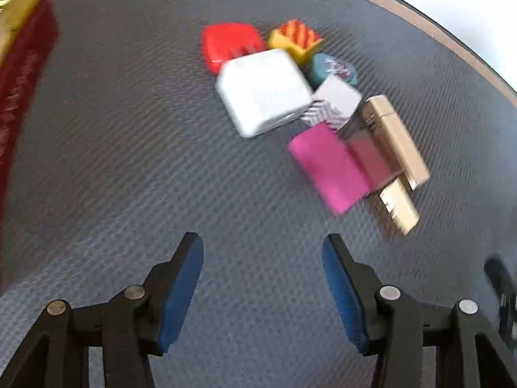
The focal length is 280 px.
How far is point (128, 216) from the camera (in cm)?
16.0
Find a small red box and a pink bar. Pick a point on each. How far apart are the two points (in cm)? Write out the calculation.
Small red box: at (225, 41), depth ≈ 21.2 cm
Pink bar: at (318, 150), depth ≈ 19.6 cm
Difference in the image plane ≈ 11.4 cm
Depth difference = 21.2 - 19.6 = 1.6 cm
Straight-line distance = sqrt(difference in the image plane^2 + depth difference^2) = sqrt(11.4^2 + 1.6^2) = 11.5 cm
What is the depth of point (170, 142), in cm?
18.8
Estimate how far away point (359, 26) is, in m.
0.311
